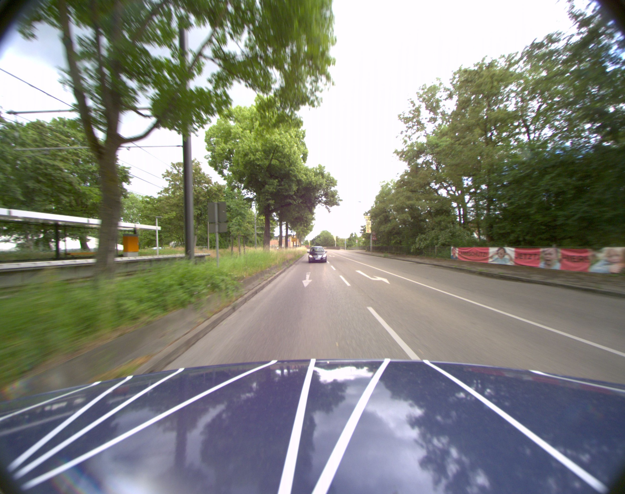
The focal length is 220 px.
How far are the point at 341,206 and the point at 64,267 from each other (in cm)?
2062

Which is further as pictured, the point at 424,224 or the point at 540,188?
the point at 424,224

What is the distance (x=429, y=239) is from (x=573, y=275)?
1348 cm

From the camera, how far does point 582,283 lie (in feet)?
25.9

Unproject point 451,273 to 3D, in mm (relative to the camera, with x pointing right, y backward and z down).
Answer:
(7618, -12153, 1330)

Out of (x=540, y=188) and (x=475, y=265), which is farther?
(x=475, y=265)

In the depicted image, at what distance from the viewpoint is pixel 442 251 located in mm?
20997

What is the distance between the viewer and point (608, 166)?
928 centimetres

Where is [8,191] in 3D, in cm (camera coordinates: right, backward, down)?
(-1963, -1409, -373)

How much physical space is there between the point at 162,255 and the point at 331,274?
2110 centimetres

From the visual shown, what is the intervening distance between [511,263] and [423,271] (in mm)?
4646

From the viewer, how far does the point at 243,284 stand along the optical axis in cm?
758

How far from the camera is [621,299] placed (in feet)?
20.0

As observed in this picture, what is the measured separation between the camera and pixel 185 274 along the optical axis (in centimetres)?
597

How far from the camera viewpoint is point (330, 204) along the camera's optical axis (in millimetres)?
20786

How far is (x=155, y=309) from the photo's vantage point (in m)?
4.11

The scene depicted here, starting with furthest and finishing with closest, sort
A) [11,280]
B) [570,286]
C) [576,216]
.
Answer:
[11,280] → [576,216] → [570,286]

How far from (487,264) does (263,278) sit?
13918mm

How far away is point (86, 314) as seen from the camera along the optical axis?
3.06m

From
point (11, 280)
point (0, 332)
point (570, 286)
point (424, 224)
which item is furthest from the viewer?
point (424, 224)

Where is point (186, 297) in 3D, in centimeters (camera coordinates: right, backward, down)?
(-282, -486, 107)

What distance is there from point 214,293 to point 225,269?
12.0 ft

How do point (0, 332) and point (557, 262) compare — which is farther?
point (557, 262)
